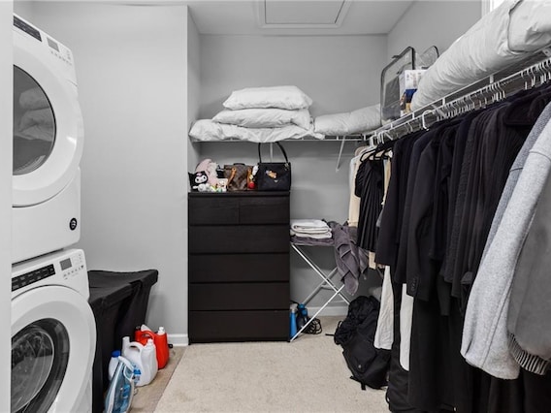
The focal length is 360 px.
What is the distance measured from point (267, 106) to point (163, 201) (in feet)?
3.65

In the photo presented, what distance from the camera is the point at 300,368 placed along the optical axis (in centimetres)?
235

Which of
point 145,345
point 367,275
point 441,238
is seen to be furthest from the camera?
point 367,275

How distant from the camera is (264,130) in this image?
2.94m

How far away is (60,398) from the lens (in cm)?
136

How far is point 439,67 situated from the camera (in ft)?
5.03

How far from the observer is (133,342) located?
2.18 metres

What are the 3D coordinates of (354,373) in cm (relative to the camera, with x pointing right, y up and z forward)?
(49, -104, 223)

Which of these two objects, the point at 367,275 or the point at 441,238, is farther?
the point at 367,275

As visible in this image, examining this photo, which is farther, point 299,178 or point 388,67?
point 299,178

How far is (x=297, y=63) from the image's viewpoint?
10.9 feet

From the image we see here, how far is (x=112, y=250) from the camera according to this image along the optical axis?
2.76 metres

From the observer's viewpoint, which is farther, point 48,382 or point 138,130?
point 138,130

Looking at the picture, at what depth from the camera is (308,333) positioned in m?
2.94

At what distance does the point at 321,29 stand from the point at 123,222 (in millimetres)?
2379

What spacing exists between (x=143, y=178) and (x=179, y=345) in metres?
1.31

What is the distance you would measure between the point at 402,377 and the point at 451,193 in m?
1.09

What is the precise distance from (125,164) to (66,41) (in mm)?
1031

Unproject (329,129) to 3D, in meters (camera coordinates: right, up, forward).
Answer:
(0.44, 0.64, 2.95)

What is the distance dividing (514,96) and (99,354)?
197 cm

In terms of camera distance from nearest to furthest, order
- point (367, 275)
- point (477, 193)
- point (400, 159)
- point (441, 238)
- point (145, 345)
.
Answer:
point (477, 193)
point (441, 238)
point (400, 159)
point (145, 345)
point (367, 275)

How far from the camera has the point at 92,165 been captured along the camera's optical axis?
275 cm

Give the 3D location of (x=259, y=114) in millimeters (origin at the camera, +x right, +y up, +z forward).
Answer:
(-127, 729, 2845)
